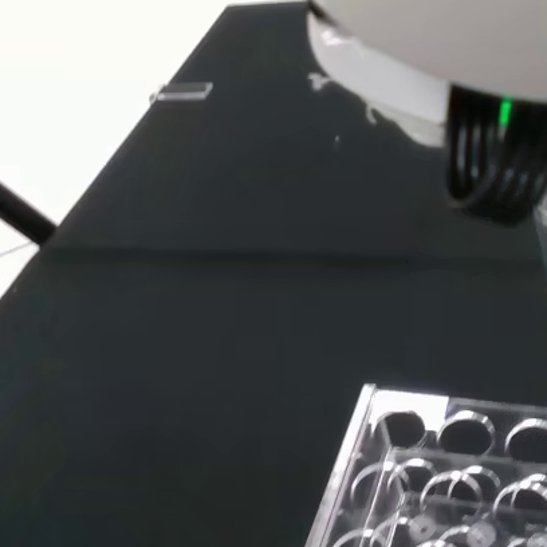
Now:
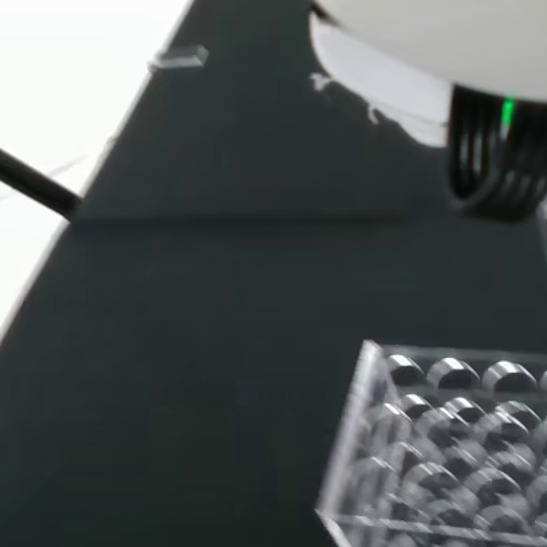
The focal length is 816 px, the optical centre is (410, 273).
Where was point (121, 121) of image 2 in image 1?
[113, 150]
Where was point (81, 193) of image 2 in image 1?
[59, 222]
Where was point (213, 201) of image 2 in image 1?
[203, 236]
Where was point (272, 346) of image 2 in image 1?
[253, 397]
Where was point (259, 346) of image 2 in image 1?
[238, 396]
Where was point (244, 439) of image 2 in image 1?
[209, 503]
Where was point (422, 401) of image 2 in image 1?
[425, 470]
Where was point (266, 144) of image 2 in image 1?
[267, 180]
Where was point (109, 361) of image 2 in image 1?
[63, 403]
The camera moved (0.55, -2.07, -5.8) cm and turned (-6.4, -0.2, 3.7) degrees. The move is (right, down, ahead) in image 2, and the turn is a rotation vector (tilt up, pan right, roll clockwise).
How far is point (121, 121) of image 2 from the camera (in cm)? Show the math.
Match in image 1: (113, 150)
Lens distortion: small
With the camera's turn undone = (113, 150) rotated by (6.4, 0.2, -3.7) degrees = (99, 75)
Disparity in y = 75 - 121 = -46 px
Pixels from centre = 75 - 273 = -198 px
Depth = (focal length · move down - pixels from centre · move ahead) / disparity = (816 · (-2.07) - (-198) · (-5.8)) / (-46) = (-1689.12 - 1148.4) / (-46) = -2837.52 / (-46) = 61.7 cm
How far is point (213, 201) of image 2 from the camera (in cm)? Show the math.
Match in image 1: (203, 236)
Lens distortion: small
With the camera's turn undone = (203, 236) rotated by (6.4, 0.2, -3.7) degrees = (199, 158)
Disparity in y = 158 - 201 = -43 px
Pixels from centre = 158 - 273 = -115 px
Depth = (focal length · move down - pixels from centre · move ahead) / disparity = (816 · (-2.07) - (-115) · (-5.8)) / (-43) = (-1689.12 - 667) / (-43) = -2356.12 / (-43) = 54.8 cm
